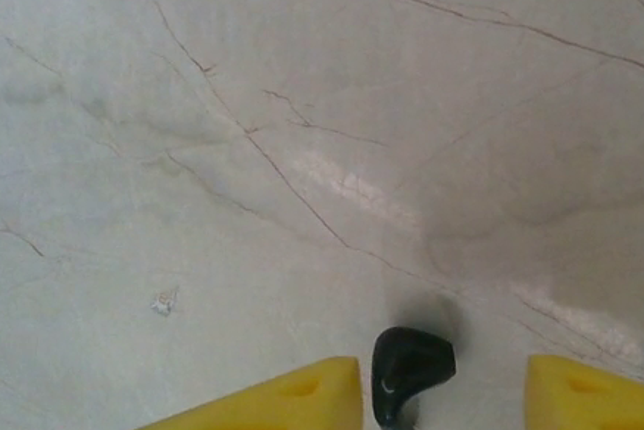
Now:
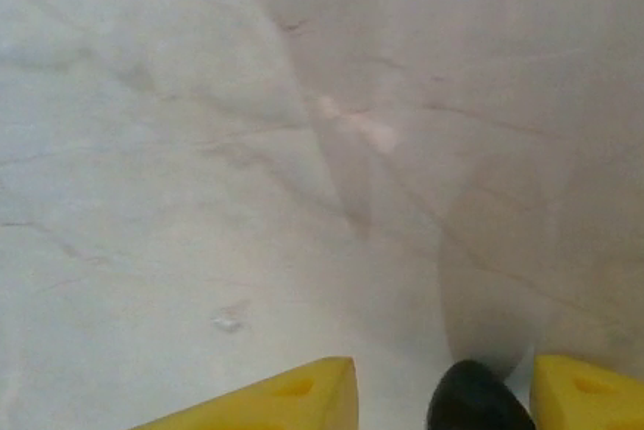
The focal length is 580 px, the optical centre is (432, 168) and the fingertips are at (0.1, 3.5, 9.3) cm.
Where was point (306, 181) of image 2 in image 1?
[221, 185]
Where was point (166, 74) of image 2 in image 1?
[118, 104]
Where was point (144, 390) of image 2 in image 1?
[96, 375]
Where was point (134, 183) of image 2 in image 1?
[91, 191]
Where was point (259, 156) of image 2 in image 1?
[186, 167]
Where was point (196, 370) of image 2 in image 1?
[139, 352]
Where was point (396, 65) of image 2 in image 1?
[279, 96]
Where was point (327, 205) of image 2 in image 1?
[237, 203]
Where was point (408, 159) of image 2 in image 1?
[292, 165]
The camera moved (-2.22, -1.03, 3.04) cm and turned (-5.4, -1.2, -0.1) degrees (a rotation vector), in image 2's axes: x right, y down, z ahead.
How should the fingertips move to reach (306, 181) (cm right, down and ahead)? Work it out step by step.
Same point in image 1: (221, 185)
Lens distortion: small
With the camera's turn undone = (221, 185) rotated by (5.4, 1.2, 0.1) degrees = (234, 130)
Shift in x = 234 − 306 = -72 px
Pixels from centre = 234 − 432 = -198 px
Depth = (focal length × move right − pixels from centre × move ahead) ÷ shift = (580 × (-2.22) − (-198) × 3.04) ÷ (-72) = (-1287.6 − (-601.92)) ÷ (-72) = -685.68 ÷ (-72) = 9.5 cm
Right of the camera = (x − centre x) × depth ÷ focal length = (306 − 432) × 9.5 ÷ 580 = -2.1 cm
Down from the camera = (y − centre y) × depth ÷ focal length = (181 − 168) × 9.5 ÷ 580 = 0.2 cm
From the fingertips = (right, down, depth) − fingertips = (-2.1, 0.2, 9.5) − (0.1, 3.5, 9.3) = (-2.2, -3.3, 0.2) cm
Between the fingers? no
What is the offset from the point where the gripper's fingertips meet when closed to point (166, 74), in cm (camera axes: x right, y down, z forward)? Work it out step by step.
Same point in image 1: (118, 104)
Lens distortion: small
With the camera's turn undone = (118, 104) rotated by (5.4, 1.2, 0.1) degrees = (129, 48)
Shift in x = 129 − 166 = -37 px
Pixels from centre = 129 − 432 = -303 px
Depth = (focal length × move right − pixels from centre × move ahead) ÷ shift = (580 × (-2.22) − (-303) × 3.04) ÷ (-37) = (-1287.6 − (-921.12)) ÷ (-37) = -366.48 ÷ (-37) = 9.9 cm
Right of the camera = (x − centre x) × depth ÷ focal length = (166 − 432) × 9.9 ÷ 580 = -4.5 cm
Down from the camera = (y − centre y) × depth ÷ focal length = (74 − 168) × 9.9 ÷ 580 = -1.6 cm
From the fingertips = (right, down, depth) − fingertips = (-4.5, -1.6, 9.9) − (0.1, 3.5, 9.3) = (-4.6, -5.1, 0.6) cm
Between the fingers? no
